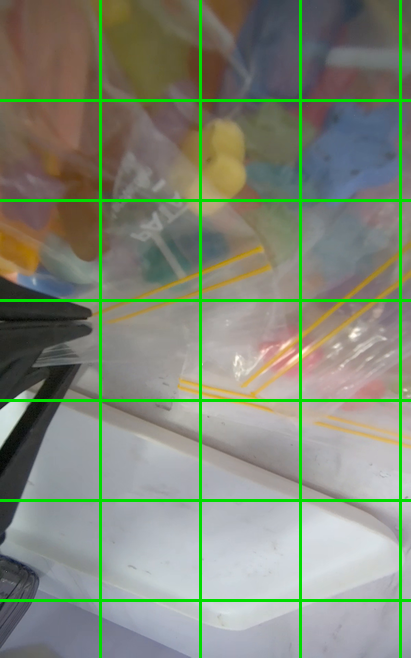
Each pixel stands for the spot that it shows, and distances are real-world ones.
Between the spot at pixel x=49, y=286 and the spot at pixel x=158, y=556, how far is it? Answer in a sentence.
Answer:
I get 27.7 cm.
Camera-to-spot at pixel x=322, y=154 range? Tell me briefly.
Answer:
Depth: 6.0 cm.
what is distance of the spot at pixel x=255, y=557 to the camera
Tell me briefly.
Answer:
Maybe 19.1 cm.
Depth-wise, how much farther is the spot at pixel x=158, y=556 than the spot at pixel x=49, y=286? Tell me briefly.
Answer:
13.3 cm.
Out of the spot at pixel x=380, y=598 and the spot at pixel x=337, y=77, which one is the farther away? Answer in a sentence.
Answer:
I'd go with the spot at pixel x=380, y=598.
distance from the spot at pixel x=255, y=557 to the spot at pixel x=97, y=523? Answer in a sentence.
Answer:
I'd say 13.9 cm.
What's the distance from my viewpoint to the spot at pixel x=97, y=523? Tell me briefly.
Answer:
Around 21.9 cm.
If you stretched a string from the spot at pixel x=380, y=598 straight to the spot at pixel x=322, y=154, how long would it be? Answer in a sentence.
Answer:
The distance is about 31.3 cm.
